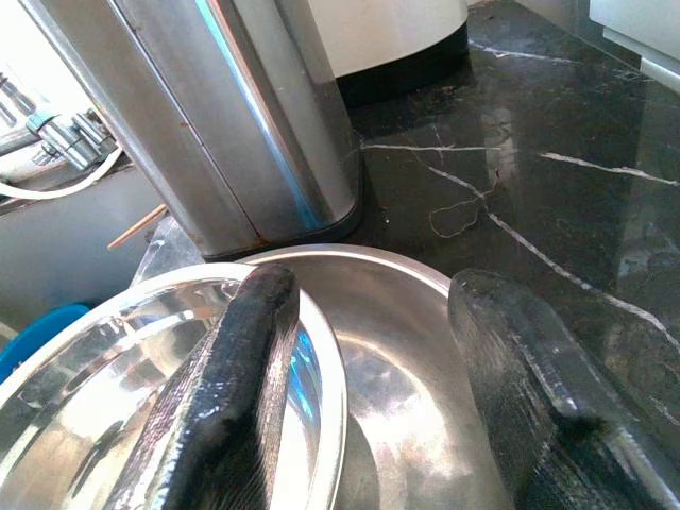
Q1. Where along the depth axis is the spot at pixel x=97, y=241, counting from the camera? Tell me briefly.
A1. Seen from the camera, the spot at pixel x=97, y=241 lies at a depth of 55.1 cm.

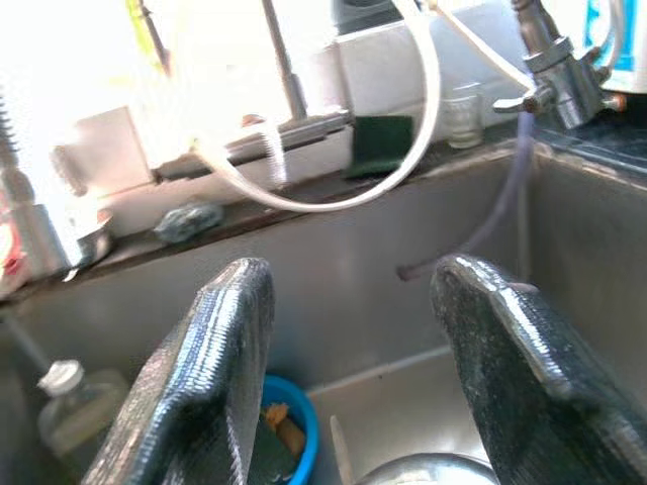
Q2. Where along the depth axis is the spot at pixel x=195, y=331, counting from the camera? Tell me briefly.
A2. Seen from the camera, the spot at pixel x=195, y=331 lies at a depth of 6.4 cm.

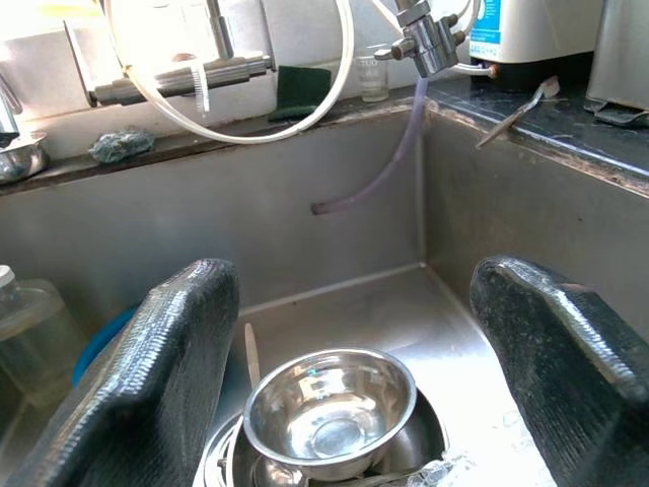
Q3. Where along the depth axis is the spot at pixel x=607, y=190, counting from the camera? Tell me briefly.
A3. Seen from the camera, the spot at pixel x=607, y=190 lies at a depth of 24.2 cm.

